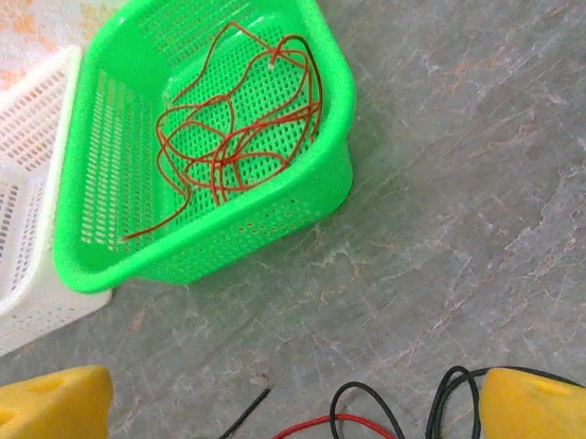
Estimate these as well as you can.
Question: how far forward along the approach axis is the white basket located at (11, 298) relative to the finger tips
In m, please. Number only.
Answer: 0.190

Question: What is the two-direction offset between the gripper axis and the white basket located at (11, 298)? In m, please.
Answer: left: 0.218, then down: 0.110

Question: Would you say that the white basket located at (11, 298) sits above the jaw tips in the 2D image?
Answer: yes

